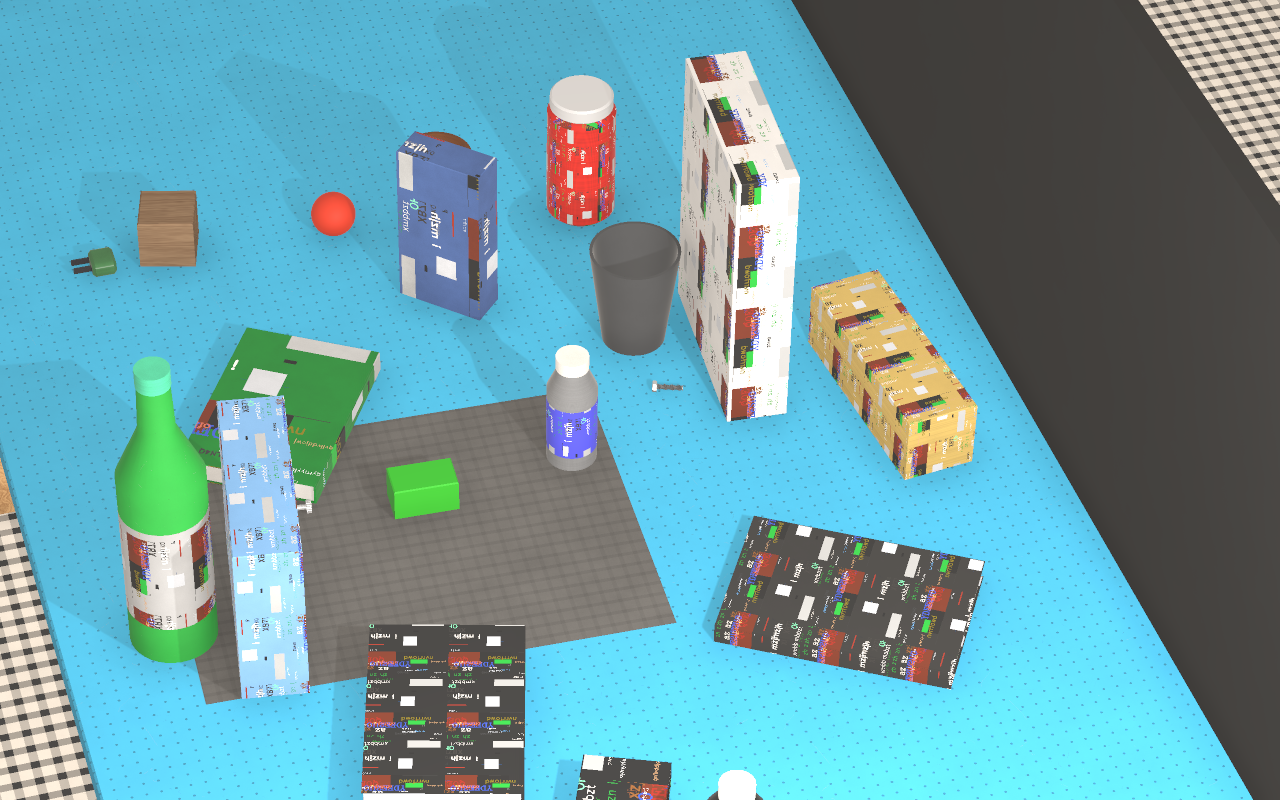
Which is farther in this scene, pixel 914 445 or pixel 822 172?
pixel 822 172

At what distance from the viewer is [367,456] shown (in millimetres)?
3538

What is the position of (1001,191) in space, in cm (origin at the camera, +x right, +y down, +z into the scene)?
(32.9, -19.0, 356.0)

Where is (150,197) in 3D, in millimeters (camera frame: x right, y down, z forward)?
(-466, -193, 3726)

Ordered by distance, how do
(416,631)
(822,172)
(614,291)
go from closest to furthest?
1. (416,631)
2. (614,291)
3. (822,172)

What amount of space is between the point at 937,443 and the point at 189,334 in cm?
71.1

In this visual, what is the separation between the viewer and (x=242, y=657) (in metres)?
3.27

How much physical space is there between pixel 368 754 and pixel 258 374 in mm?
499

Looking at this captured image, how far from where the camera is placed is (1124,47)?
10.518ft

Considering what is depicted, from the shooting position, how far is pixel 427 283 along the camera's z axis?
3.68 meters

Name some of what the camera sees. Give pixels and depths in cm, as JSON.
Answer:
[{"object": "bottle", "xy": [165, 528], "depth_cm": 323.4}, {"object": "cube", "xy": [168, 228], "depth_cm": 370.0}]

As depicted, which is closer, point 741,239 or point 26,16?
point 741,239

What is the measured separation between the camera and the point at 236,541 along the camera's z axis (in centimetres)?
321.2

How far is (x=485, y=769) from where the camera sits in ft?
10.54

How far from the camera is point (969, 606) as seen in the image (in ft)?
11.09

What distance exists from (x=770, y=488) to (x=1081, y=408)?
28.8cm

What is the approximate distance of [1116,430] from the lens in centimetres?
339.0

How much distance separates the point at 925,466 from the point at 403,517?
1.549 ft
